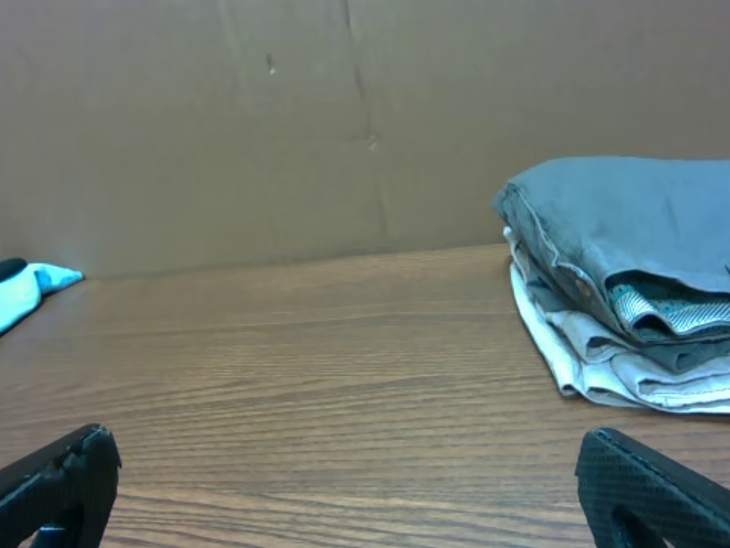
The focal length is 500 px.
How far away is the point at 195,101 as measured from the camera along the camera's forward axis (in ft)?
1.962

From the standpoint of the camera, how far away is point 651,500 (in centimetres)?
7.5

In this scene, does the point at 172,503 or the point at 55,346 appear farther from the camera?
the point at 55,346

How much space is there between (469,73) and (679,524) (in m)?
0.545

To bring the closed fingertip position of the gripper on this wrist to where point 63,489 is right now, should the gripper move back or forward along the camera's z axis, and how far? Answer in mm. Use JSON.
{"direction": "back", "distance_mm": 19}

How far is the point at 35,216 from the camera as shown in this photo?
708 mm

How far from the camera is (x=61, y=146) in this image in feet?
2.127

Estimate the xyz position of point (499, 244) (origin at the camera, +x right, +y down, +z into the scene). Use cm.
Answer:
(16.7, -3.7, 62.0)

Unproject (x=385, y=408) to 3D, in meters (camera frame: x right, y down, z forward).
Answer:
(0.016, 0.104, 0.384)

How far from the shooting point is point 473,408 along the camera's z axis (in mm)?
369

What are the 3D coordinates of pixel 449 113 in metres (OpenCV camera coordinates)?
(0.096, -0.184, 0.568)

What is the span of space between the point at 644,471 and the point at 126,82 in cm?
67.6

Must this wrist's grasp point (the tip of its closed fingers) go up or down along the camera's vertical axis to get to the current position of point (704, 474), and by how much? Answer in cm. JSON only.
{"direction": "down", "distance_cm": 8.1}

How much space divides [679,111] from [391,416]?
450mm

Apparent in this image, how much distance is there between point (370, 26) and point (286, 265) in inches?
12.32

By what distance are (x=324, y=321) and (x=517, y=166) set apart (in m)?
0.291

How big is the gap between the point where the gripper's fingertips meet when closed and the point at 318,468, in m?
0.266

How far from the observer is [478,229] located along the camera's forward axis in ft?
2.053

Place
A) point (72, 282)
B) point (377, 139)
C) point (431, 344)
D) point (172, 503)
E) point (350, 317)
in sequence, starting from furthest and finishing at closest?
1. point (72, 282)
2. point (377, 139)
3. point (350, 317)
4. point (431, 344)
5. point (172, 503)

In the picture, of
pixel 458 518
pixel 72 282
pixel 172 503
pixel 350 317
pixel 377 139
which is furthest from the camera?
pixel 72 282

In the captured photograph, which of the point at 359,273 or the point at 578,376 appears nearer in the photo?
the point at 578,376

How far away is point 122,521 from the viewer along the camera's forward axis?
0.323 m

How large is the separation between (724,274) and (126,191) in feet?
2.191

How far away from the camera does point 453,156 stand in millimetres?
590

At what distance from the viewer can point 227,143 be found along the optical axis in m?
0.617

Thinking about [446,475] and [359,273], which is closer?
[446,475]

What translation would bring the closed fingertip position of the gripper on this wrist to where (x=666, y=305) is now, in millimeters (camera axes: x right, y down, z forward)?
(192, -15, 218)
